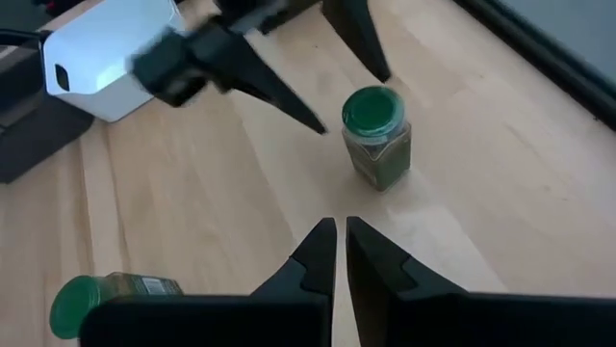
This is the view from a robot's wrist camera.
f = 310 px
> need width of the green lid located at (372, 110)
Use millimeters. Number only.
43
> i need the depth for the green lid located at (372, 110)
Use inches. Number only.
8.7
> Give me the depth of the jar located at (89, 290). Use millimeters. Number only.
230
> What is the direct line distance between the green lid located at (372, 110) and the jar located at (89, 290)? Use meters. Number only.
0.248
